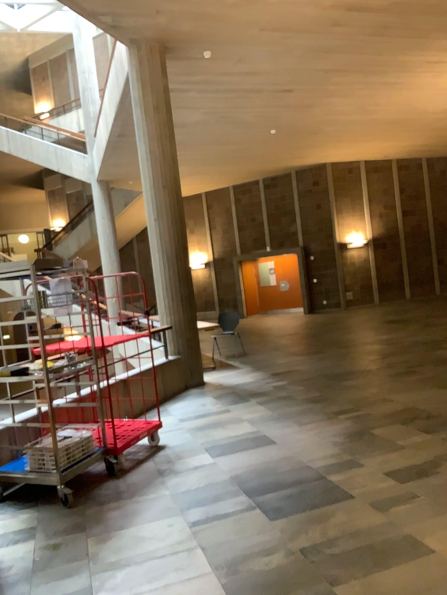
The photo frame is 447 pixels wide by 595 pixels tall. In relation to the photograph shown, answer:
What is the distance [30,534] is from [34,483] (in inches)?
20.0

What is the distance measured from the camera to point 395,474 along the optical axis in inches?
134

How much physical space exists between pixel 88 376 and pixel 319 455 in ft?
6.65

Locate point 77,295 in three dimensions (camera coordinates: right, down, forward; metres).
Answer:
(-1.22, 0.00, 4.14)

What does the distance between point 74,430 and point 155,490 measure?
98cm

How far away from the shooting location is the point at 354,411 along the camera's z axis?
4.85 metres

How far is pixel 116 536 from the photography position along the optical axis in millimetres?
3000

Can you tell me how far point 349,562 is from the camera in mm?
2482

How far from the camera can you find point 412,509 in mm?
2922

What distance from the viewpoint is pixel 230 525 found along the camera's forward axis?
9.73 ft

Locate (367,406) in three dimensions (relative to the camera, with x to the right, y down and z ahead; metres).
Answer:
(1.41, 1.10, 4.93)

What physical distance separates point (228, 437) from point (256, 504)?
4.67 ft

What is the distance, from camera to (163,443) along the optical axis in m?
4.62

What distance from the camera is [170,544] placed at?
2.84 meters

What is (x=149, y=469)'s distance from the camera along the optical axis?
403 centimetres

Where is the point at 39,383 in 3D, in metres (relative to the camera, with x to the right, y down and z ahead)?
(-1.56, 0.74, 4.22)

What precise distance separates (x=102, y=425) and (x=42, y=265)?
1.48m
